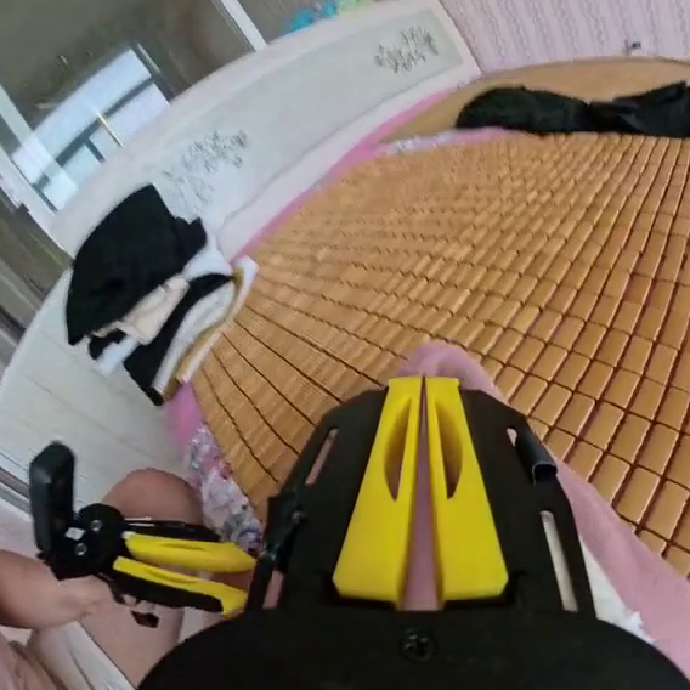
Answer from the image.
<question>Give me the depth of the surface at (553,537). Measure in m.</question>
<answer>0.054</answer>
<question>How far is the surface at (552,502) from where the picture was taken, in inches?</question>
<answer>2.4</answer>
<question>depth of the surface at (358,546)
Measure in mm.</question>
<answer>62</answer>
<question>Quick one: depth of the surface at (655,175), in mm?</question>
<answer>349</answer>
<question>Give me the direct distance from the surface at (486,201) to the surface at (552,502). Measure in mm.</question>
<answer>583</answer>
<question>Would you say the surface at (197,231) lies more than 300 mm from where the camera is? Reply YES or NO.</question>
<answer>YES</answer>
